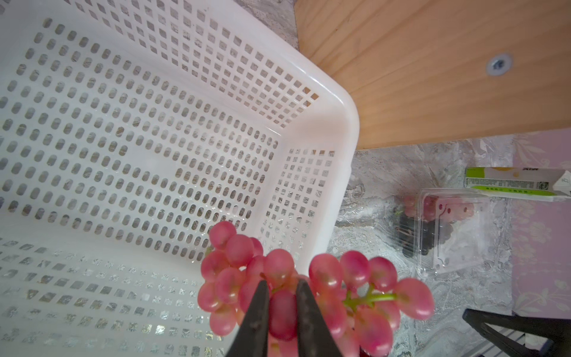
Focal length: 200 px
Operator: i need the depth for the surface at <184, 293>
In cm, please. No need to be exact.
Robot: Somewhere near 21 cm.
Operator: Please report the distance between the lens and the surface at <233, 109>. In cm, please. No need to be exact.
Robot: Around 25 cm.
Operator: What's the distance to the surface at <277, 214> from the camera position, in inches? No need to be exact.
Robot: The camera is 9 in from the surface at <277, 214>.
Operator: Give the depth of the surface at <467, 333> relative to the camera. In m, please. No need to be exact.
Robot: Roughly 0.47 m from the viewpoint.
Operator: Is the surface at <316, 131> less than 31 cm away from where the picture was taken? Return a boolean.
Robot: True
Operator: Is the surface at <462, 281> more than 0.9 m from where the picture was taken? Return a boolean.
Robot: False
